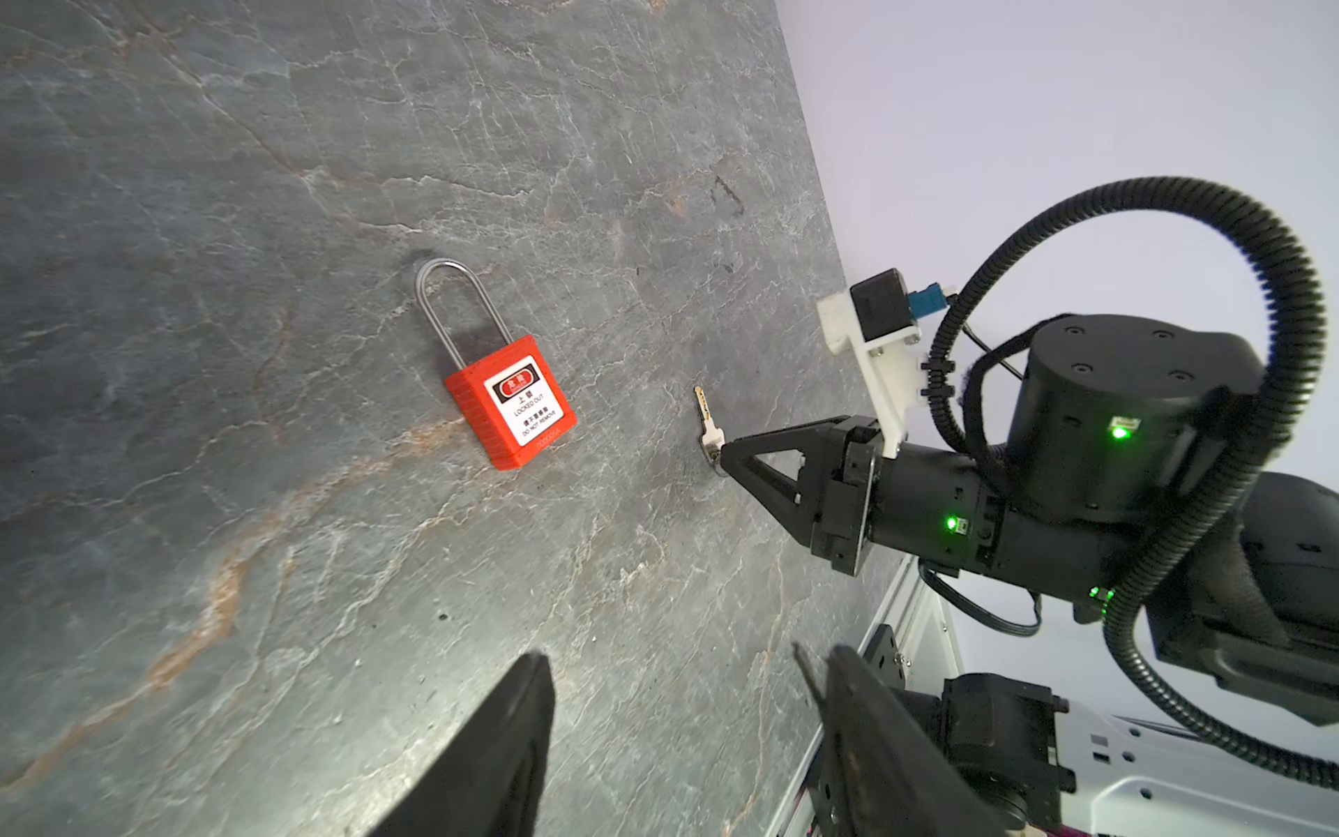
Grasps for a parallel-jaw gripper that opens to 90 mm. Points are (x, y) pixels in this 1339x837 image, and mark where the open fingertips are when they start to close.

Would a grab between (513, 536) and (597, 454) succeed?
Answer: No

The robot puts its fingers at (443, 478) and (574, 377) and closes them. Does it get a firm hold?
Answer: Yes

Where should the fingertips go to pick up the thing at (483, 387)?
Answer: [[469, 342], [527, 477]]

